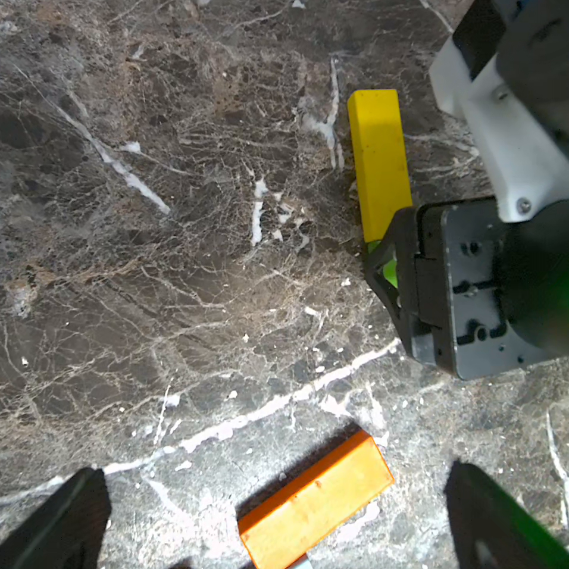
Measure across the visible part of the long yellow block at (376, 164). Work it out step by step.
Physical size ~ 3.3 cm
Edge pixels: (355, 167), (406, 161)
Apparent size = sqrt((406 - 355)**2 + (167 - 161)**2) = 51 px
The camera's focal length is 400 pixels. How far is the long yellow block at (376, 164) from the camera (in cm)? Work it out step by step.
Distance = focal length * physical size / apparent size = 400 * 3.3 / 51 = 25.9 cm
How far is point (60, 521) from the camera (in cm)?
7.6
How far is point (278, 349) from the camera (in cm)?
24.2
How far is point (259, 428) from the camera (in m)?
0.23
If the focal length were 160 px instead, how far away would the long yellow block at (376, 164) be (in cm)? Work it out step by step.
Distance = focal length * physical size / apparent size = 160 * 3.3 / 51 = 10.4 cm
